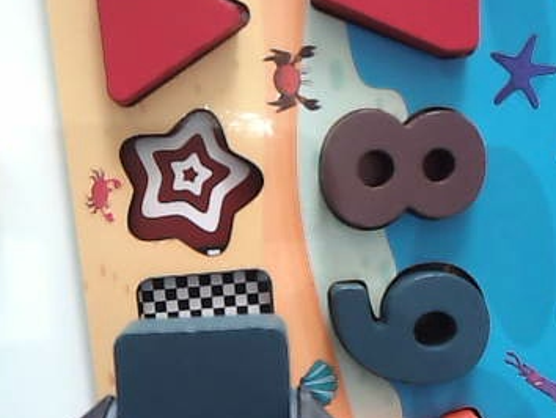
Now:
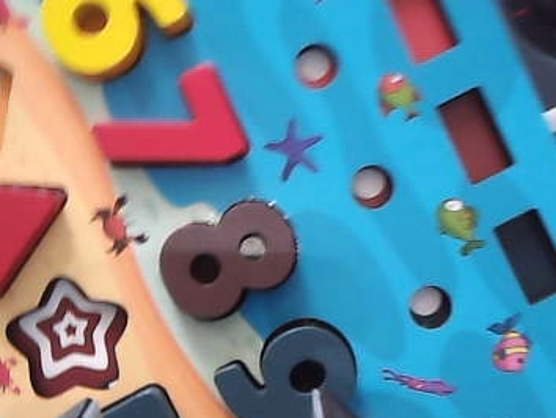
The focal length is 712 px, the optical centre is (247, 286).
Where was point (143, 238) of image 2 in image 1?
[315, 104]
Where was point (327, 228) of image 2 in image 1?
[517, 176]
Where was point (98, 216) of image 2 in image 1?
[274, 57]
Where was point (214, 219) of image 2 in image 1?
[402, 115]
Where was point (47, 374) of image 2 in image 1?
[146, 213]
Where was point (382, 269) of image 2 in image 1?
[554, 244]
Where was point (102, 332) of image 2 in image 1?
[225, 190]
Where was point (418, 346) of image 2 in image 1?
[555, 341]
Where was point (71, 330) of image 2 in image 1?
[190, 175]
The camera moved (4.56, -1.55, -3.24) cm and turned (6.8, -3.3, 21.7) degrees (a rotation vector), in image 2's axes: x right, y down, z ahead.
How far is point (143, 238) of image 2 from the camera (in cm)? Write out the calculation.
Match in image 1: (315, 104)
Lens distortion: small
Without the rotation = (315, 104) rotated by (-6.8, 3.3, -21.7) degrees = (298, 170)
Shift in x = 298 - 143 = 155 px
Pixels from centre = 298 - 247 = 51 px
Depth = (focal length × move right - pixels from centre × move ahead) / shift = (712 × 4.56 - 51 × (-3.24)) / 155 = (3246.72 - (-165.24)) / 155 = 3411.96 / 155 = 22.0 cm
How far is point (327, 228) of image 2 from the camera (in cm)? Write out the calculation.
Match in image 1: (517, 176)
Lens distortion: small
Without the rotation = (517, 176) rotated by (-6.8, 3.3, -21.7) degrees = (513, 158)
Shift in x = 513 - 327 = 186 px
Pixels from centre = 513 - 247 = 266 px
Depth = (focal length × move right - pixels from centre × move ahead) / shift = (712 × 4.56 - 266 × (-3.24)) / 186 = (3246.72 - (-861.84)) / 186 = 4108.56 / 186 = 22.1 cm
